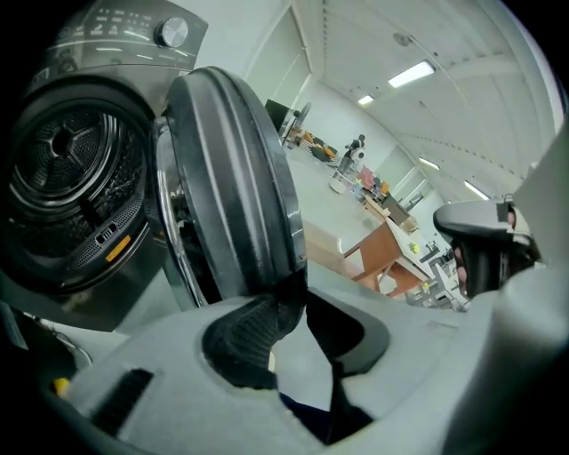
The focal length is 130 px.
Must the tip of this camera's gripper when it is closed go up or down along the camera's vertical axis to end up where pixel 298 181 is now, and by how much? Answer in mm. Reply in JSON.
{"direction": "up", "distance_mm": 905}

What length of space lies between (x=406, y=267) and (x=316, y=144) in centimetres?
552.1

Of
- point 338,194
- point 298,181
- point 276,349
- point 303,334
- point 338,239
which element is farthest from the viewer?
point 338,194

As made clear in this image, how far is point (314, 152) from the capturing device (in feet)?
16.314

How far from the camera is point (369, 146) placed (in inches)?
185.51

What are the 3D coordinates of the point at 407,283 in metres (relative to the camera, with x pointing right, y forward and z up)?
(1.181, 1.003, -0.572)

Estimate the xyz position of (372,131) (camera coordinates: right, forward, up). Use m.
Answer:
(3.458, 4.314, 3.913)

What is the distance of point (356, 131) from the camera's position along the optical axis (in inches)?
177.70

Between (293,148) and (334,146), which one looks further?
(334,146)

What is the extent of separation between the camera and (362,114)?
13.176ft

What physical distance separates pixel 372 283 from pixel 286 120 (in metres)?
2.760

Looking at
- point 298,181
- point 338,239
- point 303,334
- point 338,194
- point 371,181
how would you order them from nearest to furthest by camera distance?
point 303,334 < point 338,239 < point 298,181 < point 338,194 < point 371,181

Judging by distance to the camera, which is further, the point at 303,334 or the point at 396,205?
the point at 396,205

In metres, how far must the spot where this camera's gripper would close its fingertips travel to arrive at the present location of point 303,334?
0.714

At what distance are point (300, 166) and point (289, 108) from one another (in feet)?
5.233

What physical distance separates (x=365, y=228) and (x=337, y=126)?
4585 millimetres

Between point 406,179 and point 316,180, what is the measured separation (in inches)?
215.64

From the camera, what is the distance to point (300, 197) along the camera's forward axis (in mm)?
2100

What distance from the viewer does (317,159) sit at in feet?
16.205

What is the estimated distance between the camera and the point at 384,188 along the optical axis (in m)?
5.040

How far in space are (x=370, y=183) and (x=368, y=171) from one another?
1.768ft

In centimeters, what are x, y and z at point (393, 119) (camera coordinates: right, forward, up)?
(353.5, 307.7, 357.7)

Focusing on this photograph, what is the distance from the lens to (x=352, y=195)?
3.799 m

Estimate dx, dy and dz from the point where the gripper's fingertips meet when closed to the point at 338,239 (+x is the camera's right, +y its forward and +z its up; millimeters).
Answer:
(660, 1611, -134)

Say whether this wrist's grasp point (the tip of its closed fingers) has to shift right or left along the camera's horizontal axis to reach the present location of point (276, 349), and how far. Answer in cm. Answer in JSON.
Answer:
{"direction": "left", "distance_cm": 6.1}

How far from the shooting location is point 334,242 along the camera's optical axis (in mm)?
1558

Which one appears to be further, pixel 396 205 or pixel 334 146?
pixel 334 146
